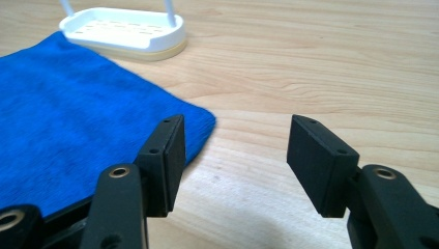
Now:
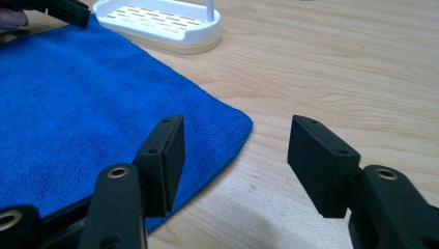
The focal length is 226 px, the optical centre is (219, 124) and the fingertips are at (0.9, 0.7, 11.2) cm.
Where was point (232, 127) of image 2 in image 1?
[195, 124]
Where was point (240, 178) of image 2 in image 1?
[204, 171]
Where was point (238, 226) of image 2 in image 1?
[202, 215]
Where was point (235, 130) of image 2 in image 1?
[197, 126]
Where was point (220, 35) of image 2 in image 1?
[185, 40]
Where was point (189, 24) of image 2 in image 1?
[155, 32]
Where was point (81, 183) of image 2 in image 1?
[50, 192]
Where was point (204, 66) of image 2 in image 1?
[171, 71]
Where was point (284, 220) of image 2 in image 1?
[245, 205]
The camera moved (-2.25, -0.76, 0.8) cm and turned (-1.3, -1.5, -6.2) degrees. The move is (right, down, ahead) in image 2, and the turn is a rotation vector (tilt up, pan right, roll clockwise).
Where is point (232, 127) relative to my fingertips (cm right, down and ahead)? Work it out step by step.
Match in image 1: (195, 124)
Lens distortion: small
Corrected for the turn = (195, 124) rotated by (1.3, 1.5, 6.2) degrees = (201, 117)
Shift in x = 201 - 232 = -31 px
Pixels from centre = 201 - 219 = -18 px
Depth = (focal length × move right - pixels from centre × move ahead) / shift = (226 × (-2.25) - (-18) × 0.8) / (-31) = (-508.5 - (-14.4)) / (-31) = -494.1 / (-31) = 15.9 cm
Right of the camera = (x - centre x) × depth / focal length = (232 - 219) × 15.9 / 226 = 0.9 cm
Down from the camera = (y - centre y) × depth / focal length = (127 - 124) × 15.9 / 226 = 0.2 cm
Offset = (right, down, depth) - fingertips = (0.9, 0.2, 15.9) - (0.9, 0.7, 11.2) = (0.0, -0.5, 4.7) cm
Between the fingers? no
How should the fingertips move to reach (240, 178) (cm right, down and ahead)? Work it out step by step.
Match in image 1: (204, 171)
Lens distortion: small
Corrected for the turn = (204, 171) rotated by (1.3, 1.5, 6.2) degrees = (205, 164)
Shift in x = 205 - 240 = -35 px
Pixels from centre = 205 - 219 = -14 px
Depth = (focal length × move right - pixels from centre × move ahead) / shift = (226 × (-2.25) - (-14) × 0.8) / (-35) = (-508.5 - (-11.2)) / (-35) = -497.3 / (-35) = 14.2 cm
Right of the camera = (x - centre x) × depth / focal length = (240 - 219) × 14.2 / 226 = 1.3 cm
Down from the camera = (y - centre y) × depth / focal length = (178 - 124) × 14.2 / 226 = 3.4 cm
Offset = (right, down, depth) - fingertips = (1.3, 3.4, 14.2) - (0.9, 0.7, 11.2) = (0.4, 2.7, 3.0) cm
Between the fingers? no
